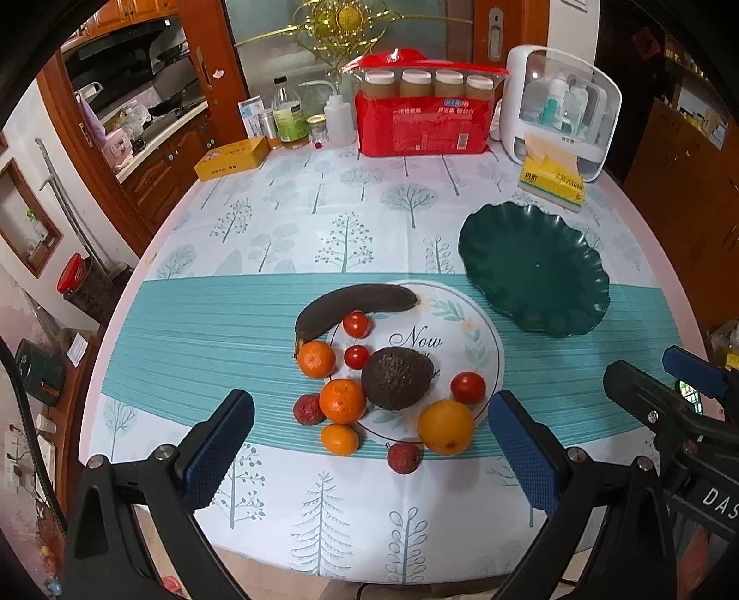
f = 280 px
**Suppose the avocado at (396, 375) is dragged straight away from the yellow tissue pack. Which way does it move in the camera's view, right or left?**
left

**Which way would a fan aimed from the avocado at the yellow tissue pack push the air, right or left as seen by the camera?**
right

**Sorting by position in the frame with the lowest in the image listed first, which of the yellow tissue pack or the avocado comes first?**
the avocado

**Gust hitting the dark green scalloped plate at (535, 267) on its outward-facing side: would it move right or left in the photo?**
left

